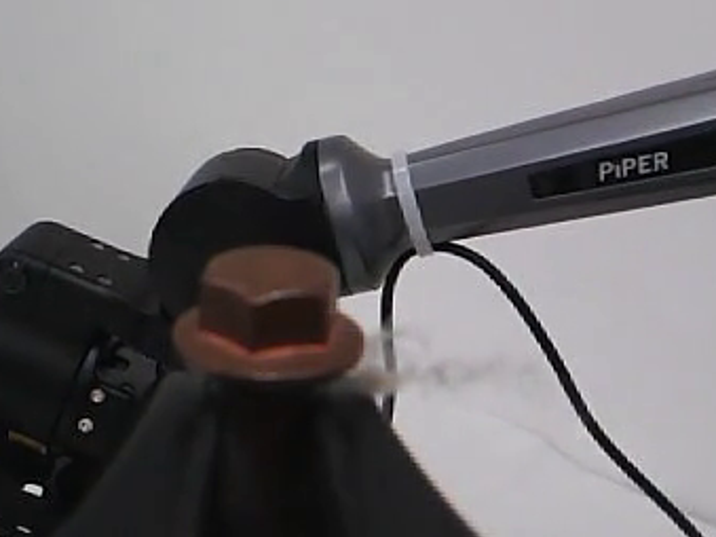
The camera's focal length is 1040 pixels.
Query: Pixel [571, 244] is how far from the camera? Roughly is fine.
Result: 0.75 metres, roughly.
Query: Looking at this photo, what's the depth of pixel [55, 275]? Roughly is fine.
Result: 0.38 metres from the camera.
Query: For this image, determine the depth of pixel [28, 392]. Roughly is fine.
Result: Roughly 0.39 metres from the viewpoint.
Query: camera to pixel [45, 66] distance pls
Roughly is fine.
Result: It's 0.96 metres away.
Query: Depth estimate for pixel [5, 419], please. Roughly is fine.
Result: About 0.39 metres.
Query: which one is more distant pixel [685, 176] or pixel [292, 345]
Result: That would be pixel [685, 176].
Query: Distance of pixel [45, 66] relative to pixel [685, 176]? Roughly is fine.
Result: Estimated: 0.76 metres.
